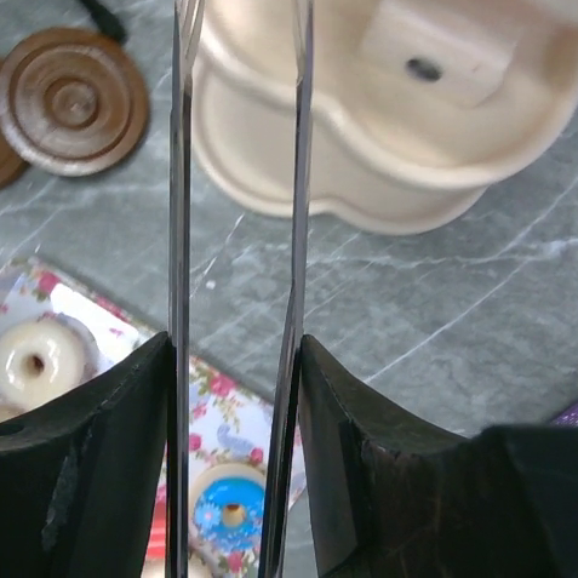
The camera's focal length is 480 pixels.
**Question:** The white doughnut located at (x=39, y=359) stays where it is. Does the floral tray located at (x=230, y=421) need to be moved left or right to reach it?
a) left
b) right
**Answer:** a)

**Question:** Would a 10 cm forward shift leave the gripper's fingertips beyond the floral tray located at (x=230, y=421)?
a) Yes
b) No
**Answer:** a)

